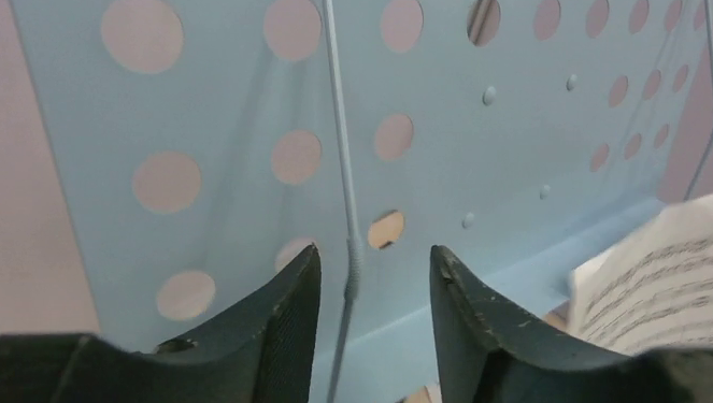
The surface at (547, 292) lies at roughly 26.9 cm from the camera.
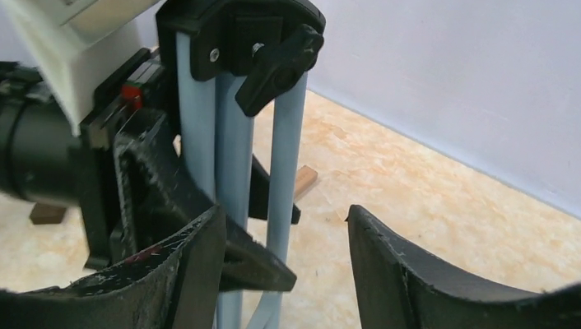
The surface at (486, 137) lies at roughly 59.3 cm from the camera.
